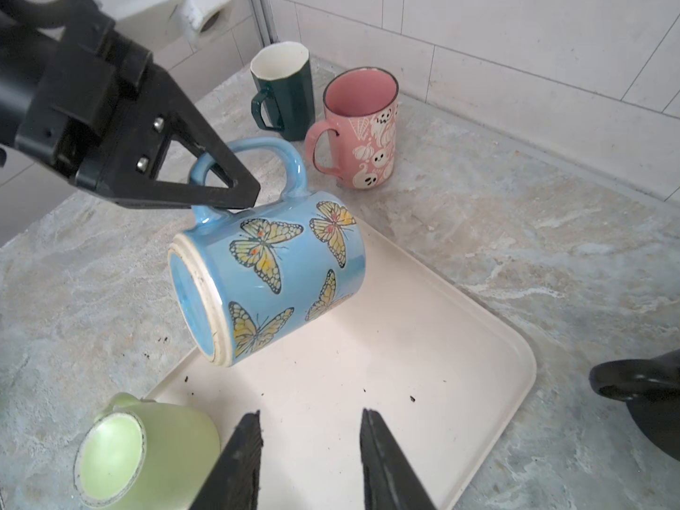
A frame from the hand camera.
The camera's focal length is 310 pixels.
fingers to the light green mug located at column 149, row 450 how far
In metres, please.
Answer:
0.201 m
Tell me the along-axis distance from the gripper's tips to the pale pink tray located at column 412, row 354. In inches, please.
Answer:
7.2 in
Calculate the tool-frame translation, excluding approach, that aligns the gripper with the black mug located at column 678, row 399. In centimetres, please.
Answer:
Right by 26.6 cm, down by 10.2 cm
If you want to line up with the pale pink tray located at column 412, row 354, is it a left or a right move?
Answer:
Right
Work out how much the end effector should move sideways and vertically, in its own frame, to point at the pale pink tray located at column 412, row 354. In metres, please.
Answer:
Right by 0.109 m, down by 0.150 m
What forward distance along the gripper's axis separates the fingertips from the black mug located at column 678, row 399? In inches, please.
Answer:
3.6 in
